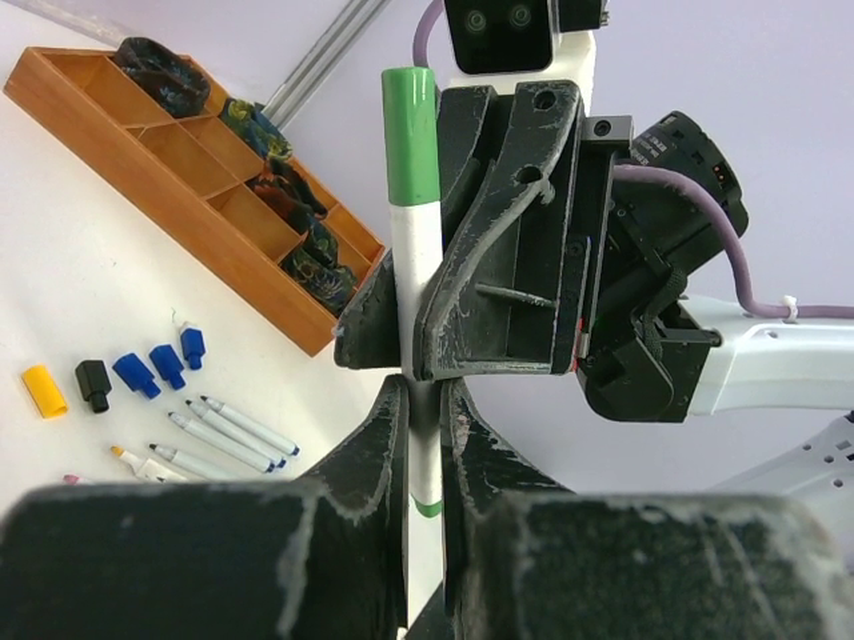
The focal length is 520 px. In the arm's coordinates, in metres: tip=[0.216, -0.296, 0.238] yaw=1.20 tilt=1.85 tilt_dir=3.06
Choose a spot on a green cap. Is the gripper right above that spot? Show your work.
Green cap: pixel (407, 87)
Spot straight below the gripper: (426, 386)
Gap right in the image ≈ -0.058 m
Gap up in the image ≈ 0.000 m
Image right, in the arm's axes = (cos(yaw), sin(yaw)) = (cos(1.20), sin(1.20)) = (0.362, 0.932)
Image up, in the arm's axes = (-sin(yaw), cos(yaw)) = (-0.932, 0.362)
Move = gap right × image right + gap up × image up = -0.058 × (0.362, 0.932) + 0.000 × (-0.932, 0.362) = (-0.021, -0.054) m
Target = tip + move = (0.216, -0.296) + (-0.021, -0.054) = (0.195, -0.350) m
Length of the move = √((-0.021)² + (-0.054)²) = 0.058 m
Lined up (within 0.02 m)? 0.058 ≥ 0.02, so no
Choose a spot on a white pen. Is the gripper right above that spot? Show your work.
White pen: pixel (194, 427)
Spot straight below the gripper: (426, 386)
Gap right in the image ≈ -0.014 m
Gap up in the image ≈ 0.160 m (measured parallel to the ground, though from here the point appears below the landing spot)
Image right, in the arm's axes = (cos(yaw), sin(yaw)) = (cos(1.20), sin(1.20)) = (0.362, 0.932)
Image up, in the arm's axes = (-sin(yaw), cos(yaw)) = (-0.932, 0.362)
Move = gap right × image right + gap up × image up = -0.014 × (0.362, 0.932) + 0.160 × (-0.932, 0.362) = (-0.154, 0.045) m
Target = tip + move = (0.216, -0.296) + (-0.154, 0.045) = (0.062, -0.251) m
Length of the move = √((-0.154)² + 0.045²) = 0.160 m
Lined up (within 0.02 m)? 0.160 ≥ 0.02, so no
